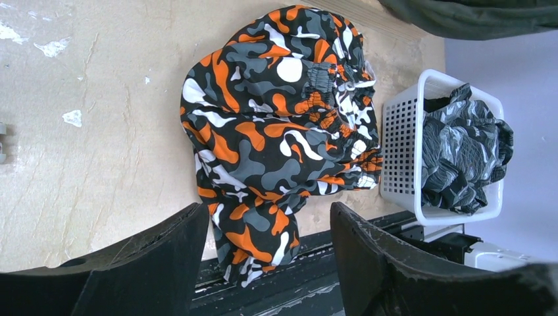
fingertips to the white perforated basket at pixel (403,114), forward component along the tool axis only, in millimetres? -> 316 mm or so.
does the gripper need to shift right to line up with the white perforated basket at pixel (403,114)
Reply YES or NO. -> YES
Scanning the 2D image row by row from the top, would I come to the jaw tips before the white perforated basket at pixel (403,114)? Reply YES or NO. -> NO.
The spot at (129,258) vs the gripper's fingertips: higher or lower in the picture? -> In the picture, the spot at (129,258) appears lower than the gripper's fingertips.
